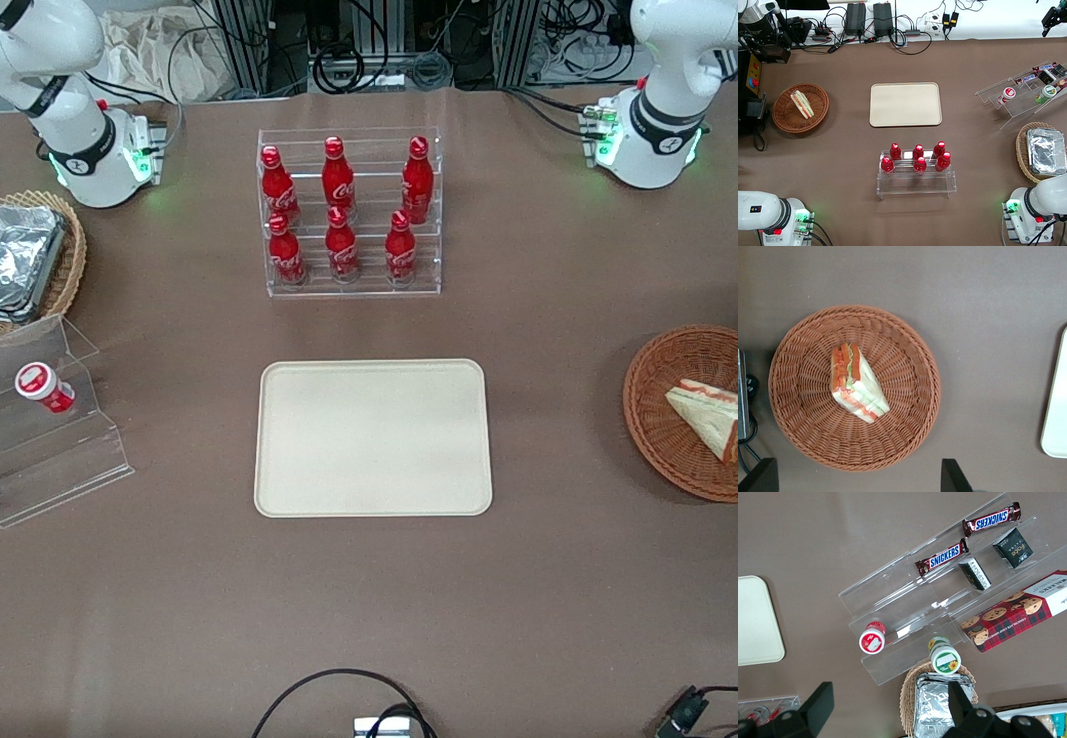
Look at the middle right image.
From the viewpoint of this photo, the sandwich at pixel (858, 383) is 38.6 cm away.
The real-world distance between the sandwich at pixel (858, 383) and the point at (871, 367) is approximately 11.2 cm.
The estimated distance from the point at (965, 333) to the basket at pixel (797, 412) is 33.9 cm.
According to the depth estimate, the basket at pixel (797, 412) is 50.2 cm from the camera.
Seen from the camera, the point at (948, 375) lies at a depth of 52.2 cm.
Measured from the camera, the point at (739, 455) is 52.9 cm away.
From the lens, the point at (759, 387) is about 51.2 cm away.
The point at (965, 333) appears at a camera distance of 50.9 cm.
